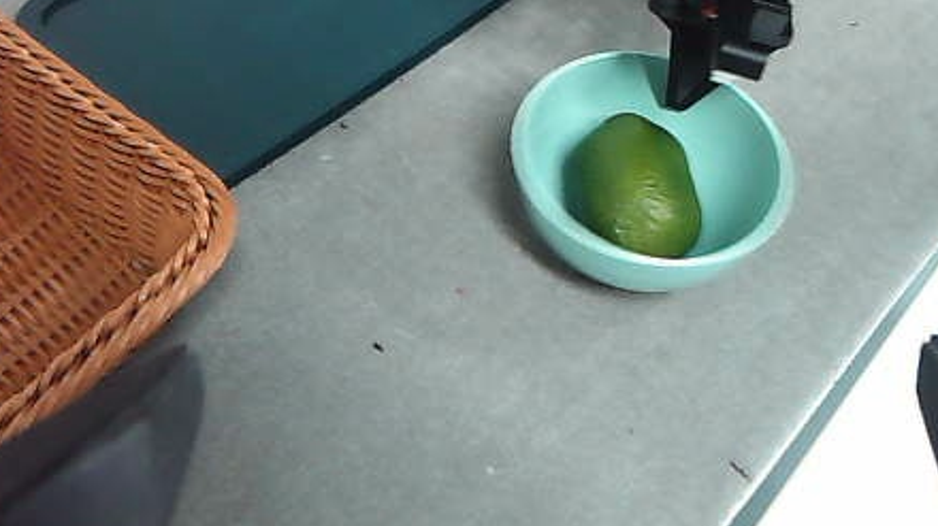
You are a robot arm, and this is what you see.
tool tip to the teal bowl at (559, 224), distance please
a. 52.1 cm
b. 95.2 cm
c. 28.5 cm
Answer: c. 28.5 cm
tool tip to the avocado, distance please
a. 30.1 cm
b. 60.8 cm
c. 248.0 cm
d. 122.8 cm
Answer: a. 30.1 cm
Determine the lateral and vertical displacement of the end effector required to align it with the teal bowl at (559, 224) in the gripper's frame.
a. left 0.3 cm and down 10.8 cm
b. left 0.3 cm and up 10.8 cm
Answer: a. left 0.3 cm and down 10.8 cm
